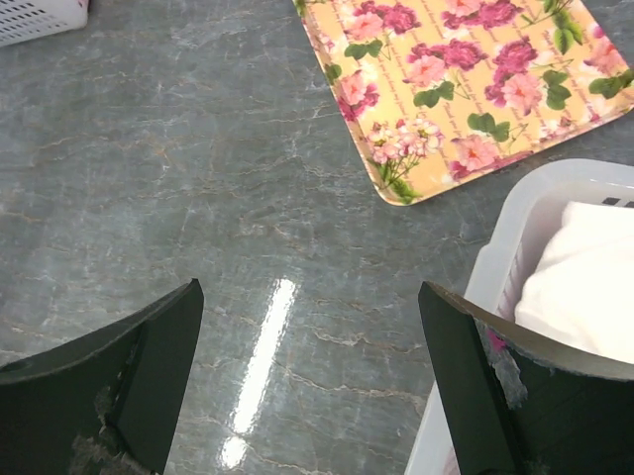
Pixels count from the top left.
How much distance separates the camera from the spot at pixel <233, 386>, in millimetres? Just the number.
341
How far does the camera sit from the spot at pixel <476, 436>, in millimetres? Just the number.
100
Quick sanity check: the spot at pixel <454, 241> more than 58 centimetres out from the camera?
nope
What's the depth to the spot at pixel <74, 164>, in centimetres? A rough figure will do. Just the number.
45
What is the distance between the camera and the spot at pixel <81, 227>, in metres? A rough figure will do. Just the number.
0.42
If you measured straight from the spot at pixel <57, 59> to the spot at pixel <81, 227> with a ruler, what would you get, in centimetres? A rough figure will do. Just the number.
24
